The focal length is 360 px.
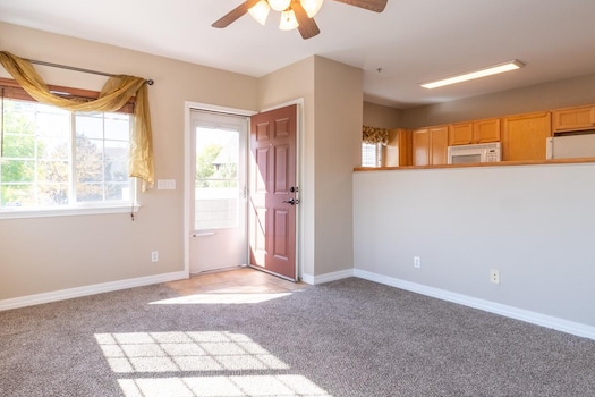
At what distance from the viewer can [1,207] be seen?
10.1 feet

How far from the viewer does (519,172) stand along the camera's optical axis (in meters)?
3.17

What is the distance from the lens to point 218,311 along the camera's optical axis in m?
3.20

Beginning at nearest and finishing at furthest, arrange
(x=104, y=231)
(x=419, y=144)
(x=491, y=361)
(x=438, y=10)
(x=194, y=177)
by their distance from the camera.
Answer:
(x=491, y=361)
(x=438, y=10)
(x=104, y=231)
(x=194, y=177)
(x=419, y=144)

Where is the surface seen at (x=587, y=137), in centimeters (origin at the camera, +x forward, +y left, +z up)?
(443, -345, 73)

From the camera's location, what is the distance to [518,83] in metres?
5.20

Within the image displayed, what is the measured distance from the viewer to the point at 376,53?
158 inches

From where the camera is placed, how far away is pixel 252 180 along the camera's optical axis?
15.7 feet

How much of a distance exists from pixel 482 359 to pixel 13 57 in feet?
14.5

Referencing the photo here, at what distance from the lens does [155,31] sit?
3.30 metres

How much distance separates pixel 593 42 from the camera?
377 cm

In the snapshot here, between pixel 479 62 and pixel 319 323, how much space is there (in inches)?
141

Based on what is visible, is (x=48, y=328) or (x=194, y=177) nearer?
(x=48, y=328)

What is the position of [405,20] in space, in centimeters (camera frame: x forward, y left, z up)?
(321, -96, 160)

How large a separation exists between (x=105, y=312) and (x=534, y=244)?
147 inches

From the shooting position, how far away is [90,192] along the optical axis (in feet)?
11.7

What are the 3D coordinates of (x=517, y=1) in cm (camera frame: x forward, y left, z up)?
(291, -175, 158)

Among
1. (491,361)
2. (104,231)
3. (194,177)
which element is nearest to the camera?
(491,361)

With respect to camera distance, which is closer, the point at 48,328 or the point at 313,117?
the point at 48,328

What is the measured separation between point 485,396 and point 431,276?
1.82 metres

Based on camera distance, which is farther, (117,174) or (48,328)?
(117,174)

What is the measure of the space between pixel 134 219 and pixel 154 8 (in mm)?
2138

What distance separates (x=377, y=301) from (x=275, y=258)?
139 centimetres
